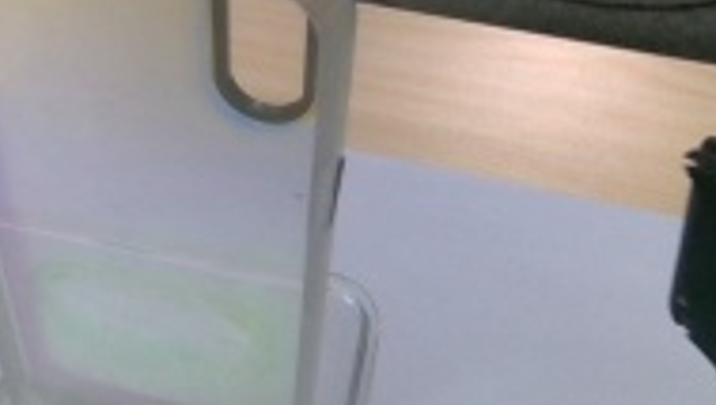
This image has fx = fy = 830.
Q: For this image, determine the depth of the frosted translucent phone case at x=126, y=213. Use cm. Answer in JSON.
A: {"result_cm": 15.3}
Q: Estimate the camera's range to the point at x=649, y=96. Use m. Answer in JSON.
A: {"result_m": 0.341}
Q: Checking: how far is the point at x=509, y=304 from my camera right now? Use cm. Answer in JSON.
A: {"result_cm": 24.9}
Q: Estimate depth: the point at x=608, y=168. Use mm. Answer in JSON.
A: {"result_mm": 318}
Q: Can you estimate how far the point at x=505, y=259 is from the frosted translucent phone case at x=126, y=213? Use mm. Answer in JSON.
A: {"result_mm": 137}
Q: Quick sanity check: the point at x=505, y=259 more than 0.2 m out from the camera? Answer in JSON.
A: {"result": true}
